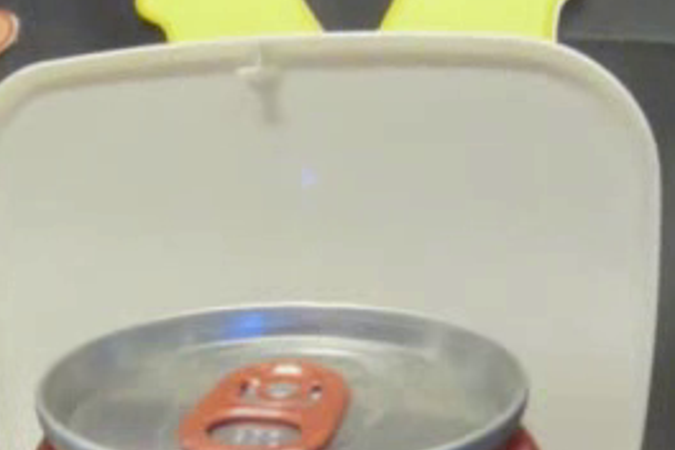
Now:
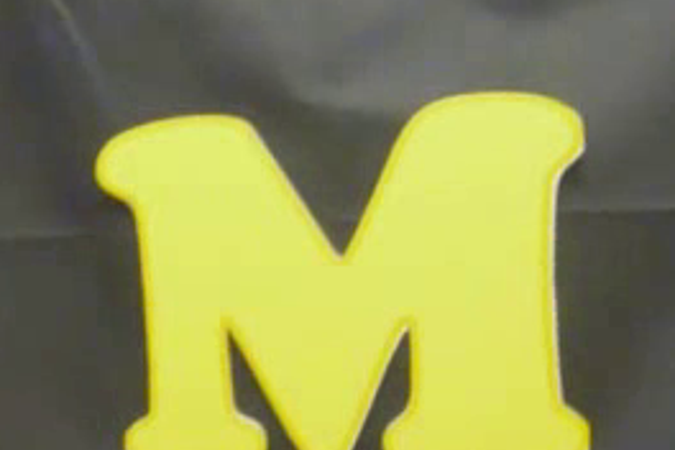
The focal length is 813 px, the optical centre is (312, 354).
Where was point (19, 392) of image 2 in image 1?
hidden
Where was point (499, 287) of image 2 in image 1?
hidden
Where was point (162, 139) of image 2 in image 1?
out of view
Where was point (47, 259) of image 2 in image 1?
hidden
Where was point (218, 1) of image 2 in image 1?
out of view
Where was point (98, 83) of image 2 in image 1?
out of view
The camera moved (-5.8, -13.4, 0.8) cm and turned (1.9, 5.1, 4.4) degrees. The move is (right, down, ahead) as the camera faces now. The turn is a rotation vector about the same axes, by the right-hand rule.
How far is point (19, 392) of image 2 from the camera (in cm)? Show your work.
In image 1: hidden, so can't triangulate
Depth: about 63.3 cm
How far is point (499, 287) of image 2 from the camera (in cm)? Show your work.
In image 1: hidden, so can't triangulate
Depth: about 54.4 cm
